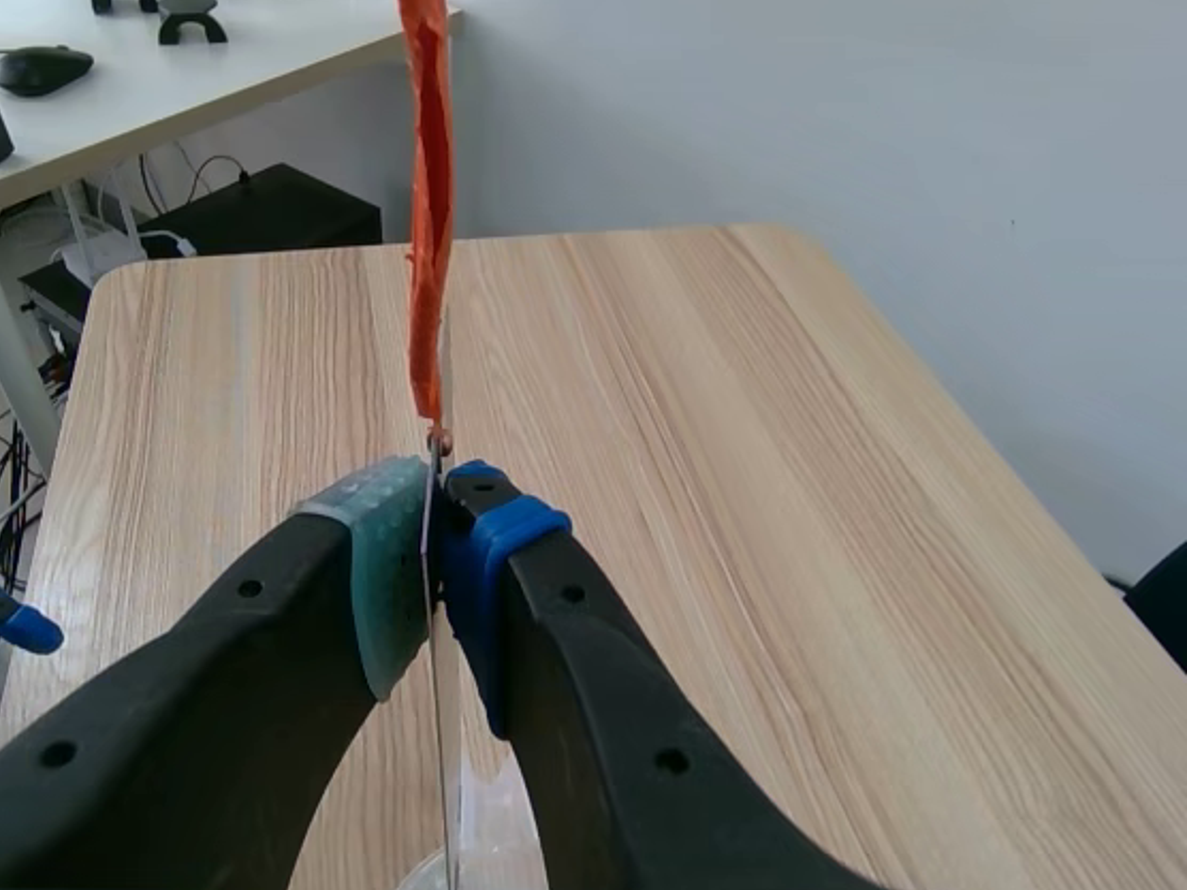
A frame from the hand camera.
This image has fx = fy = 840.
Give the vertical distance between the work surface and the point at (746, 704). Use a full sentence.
Measured up from the work surface, the point at (746, 704) is at 0.0 inches.
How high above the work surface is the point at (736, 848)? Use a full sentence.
Measured up from the work surface, the point at (736, 848) is at 12.5 inches.
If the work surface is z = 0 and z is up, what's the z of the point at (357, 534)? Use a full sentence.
Measured up from the work surface, the point at (357, 534) is at 11.7 inches.
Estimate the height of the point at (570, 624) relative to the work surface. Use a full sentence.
Measured up from the work surface, the point at (570, 624) is at 12.1 inches.
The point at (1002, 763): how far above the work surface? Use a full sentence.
The point at (1002, 763) is 0.0 inches above the work surface.
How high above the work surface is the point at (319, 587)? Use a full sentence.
Relative to the work surface, the height of the point at (319, 587) is 11.8 inches.
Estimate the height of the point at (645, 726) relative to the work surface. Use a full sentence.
Relative to the work surface, the height of the point at (645, 726) is 12.3 inches.
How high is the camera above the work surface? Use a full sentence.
The lens's height over the work surface is 14.9 inches.
